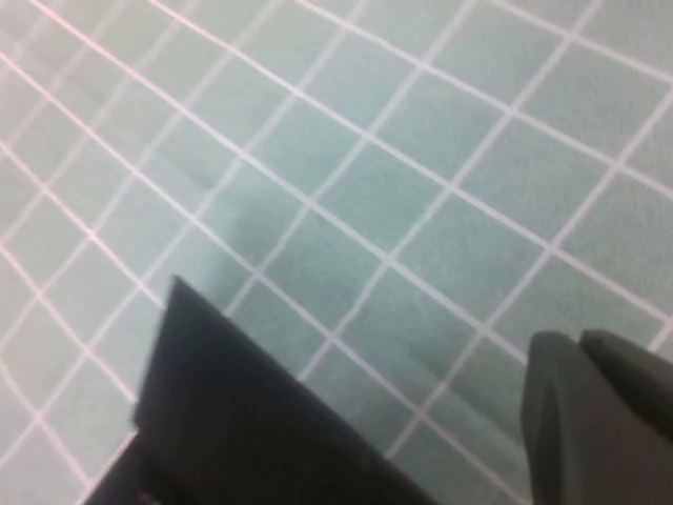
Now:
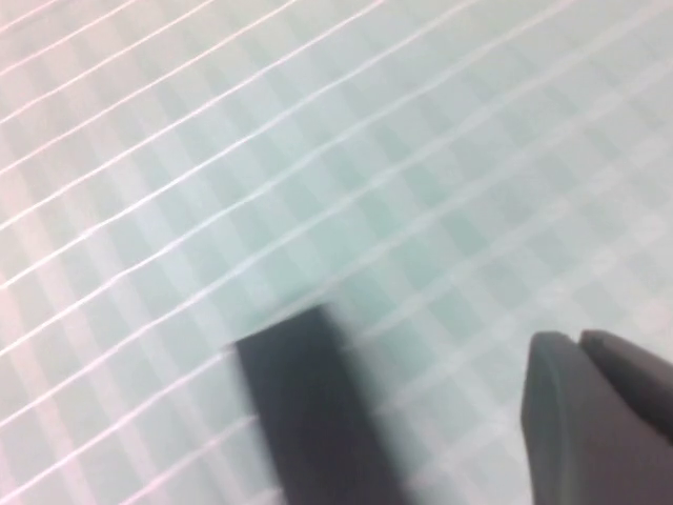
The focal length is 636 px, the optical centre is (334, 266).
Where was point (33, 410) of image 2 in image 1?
out of view
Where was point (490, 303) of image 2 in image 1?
[438, 288]
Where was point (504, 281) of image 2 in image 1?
[451, 248]
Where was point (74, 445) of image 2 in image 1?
out of view
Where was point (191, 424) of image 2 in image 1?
out of view
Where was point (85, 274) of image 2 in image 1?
out of view
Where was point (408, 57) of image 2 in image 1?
out of view
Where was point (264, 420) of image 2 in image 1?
out of view
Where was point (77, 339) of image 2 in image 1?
out of view
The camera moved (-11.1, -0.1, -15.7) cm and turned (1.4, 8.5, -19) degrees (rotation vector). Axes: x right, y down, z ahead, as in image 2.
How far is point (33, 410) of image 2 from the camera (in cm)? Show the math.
In image 1: out of view, so can't triangulate
Depth by eye ~ 44.8 cm
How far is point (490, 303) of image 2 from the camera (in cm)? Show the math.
In image 1: (438, 288)
Lens distortion: small
With the camera's turn undone = (438, 288) rotated by (-1.4, -8.5, 19) degrees = (329, 320)
Shift in x = 329 - 490 = -161 px
Pixels from centre = 329 - 334 = -5 px
Depth = (focal length * move right - pixels from centre * move ahead) / shift = (636 * (-11.1) - (-5) * (-15.7)) / (-161) = (-7059.6 - 78.5) / (-161) = -7138.1 / (-161) = 44.3 cm
